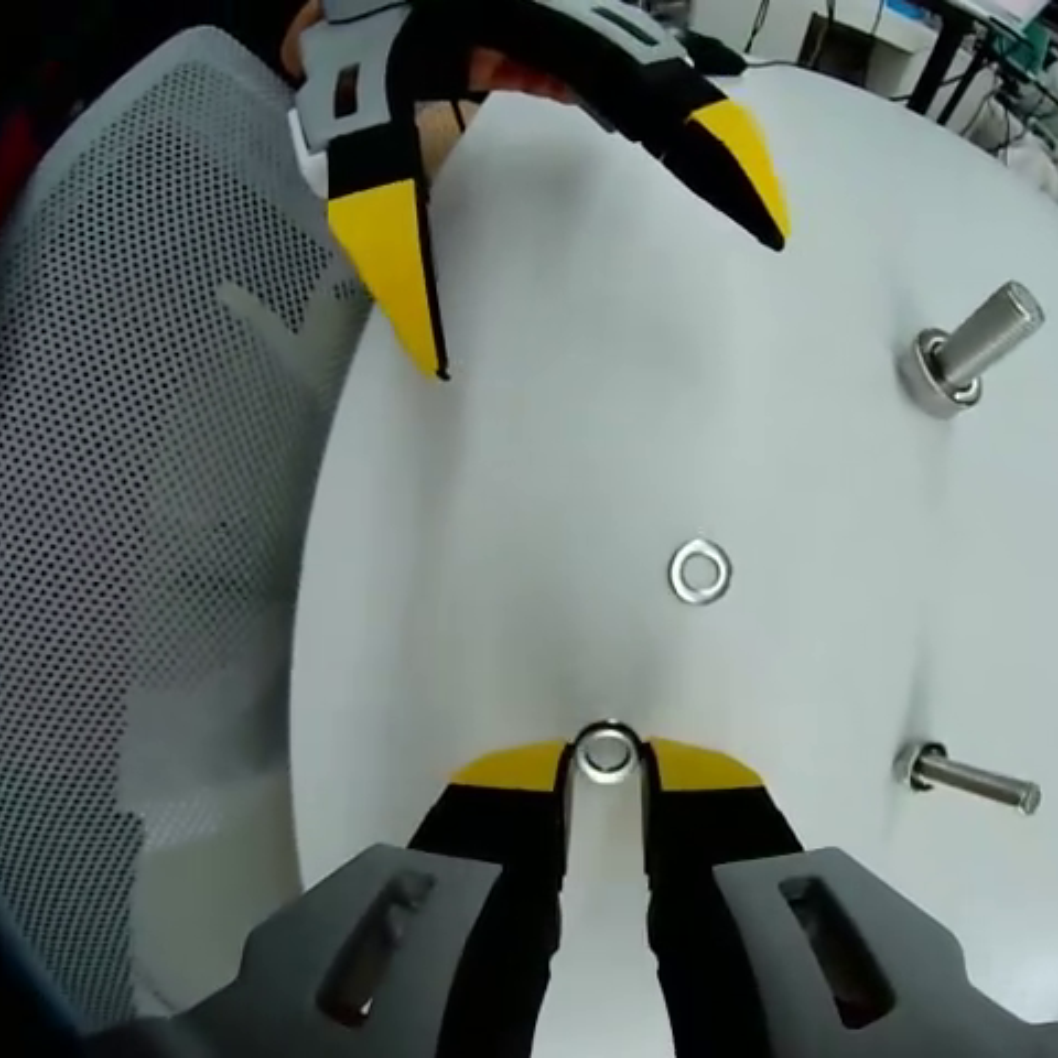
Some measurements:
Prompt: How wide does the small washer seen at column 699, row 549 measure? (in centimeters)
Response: About 1.9cm.

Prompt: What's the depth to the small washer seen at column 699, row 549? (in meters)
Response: About 0.138m.

